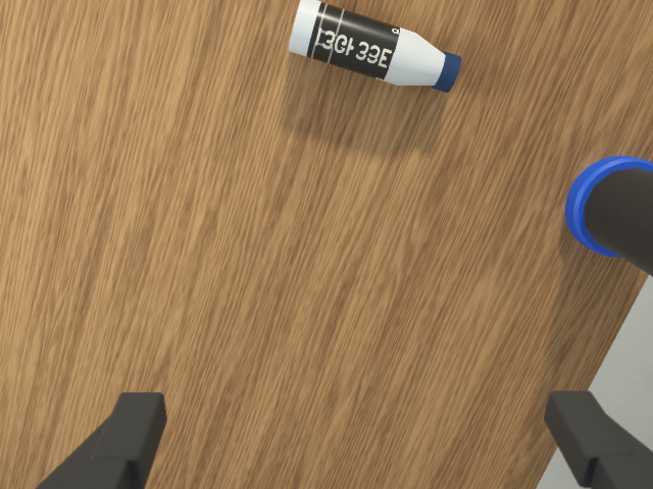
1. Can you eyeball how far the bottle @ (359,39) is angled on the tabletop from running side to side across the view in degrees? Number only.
17
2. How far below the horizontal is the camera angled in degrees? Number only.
74
